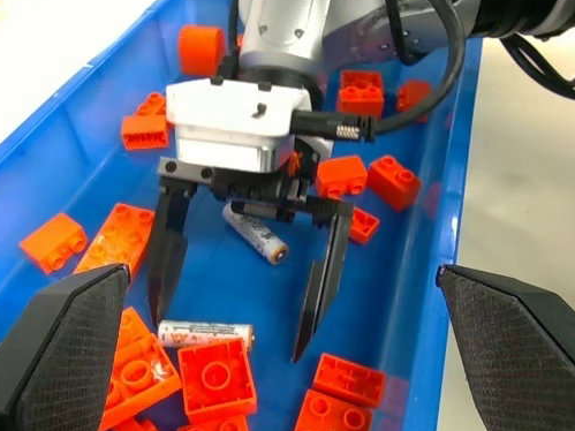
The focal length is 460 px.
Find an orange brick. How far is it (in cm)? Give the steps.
Position in the image: (60, 237)
Edge pixels: (32, 261), (77, 224)
Span in pixels = √((77 − 32)² + (261 − 224)²) = 58 px
True span ≈ 3.0 cm
Depth = focal length × true span / span in pixels = 460 × 3.0 / 58 = 23.8 cm
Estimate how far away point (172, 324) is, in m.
0.220
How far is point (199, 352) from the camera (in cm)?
20.3
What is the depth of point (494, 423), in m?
0.081
